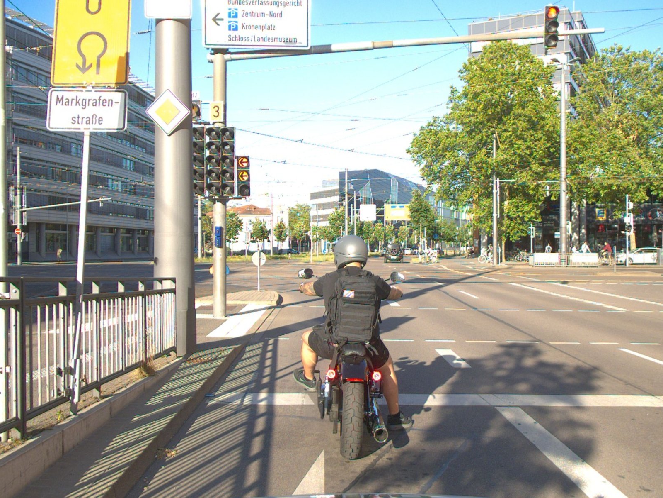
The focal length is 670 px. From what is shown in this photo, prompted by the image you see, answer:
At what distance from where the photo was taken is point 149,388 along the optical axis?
6.47 m

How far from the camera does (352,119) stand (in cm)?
2641

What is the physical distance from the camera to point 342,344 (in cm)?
516

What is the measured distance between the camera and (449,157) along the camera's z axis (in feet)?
204

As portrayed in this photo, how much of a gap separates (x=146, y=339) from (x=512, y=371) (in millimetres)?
4459

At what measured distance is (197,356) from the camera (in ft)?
28.0

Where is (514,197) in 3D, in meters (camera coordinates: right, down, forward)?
(18.10, -4.86, 65.93)

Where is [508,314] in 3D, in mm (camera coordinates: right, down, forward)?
(4169, 1459, 15680)

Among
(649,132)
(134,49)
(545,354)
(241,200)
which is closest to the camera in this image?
(134,49)

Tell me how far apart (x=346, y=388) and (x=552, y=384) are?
393 centimetres

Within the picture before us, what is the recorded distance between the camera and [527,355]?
959 cm

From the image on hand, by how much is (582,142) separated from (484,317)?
52.7m

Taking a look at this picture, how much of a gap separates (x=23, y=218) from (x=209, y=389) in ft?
230

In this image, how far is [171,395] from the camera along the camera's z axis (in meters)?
6.31

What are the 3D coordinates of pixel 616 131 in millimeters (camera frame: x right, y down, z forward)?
(25124, -9836, 58569)

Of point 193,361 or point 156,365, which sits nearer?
point 156,365

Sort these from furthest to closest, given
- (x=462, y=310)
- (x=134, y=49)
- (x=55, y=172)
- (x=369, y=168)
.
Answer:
1. (x=55, y=172)
2. (x=369, y=168)
3. (x=462, y=310)
4. (x=134, y=49)

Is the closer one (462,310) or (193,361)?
(193,361)

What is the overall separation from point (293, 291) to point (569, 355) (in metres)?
13.4

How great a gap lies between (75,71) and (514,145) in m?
58.2

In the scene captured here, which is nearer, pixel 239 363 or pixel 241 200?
pixel 239 363

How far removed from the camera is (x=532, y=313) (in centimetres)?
1584

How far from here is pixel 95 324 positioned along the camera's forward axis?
39.6 ft
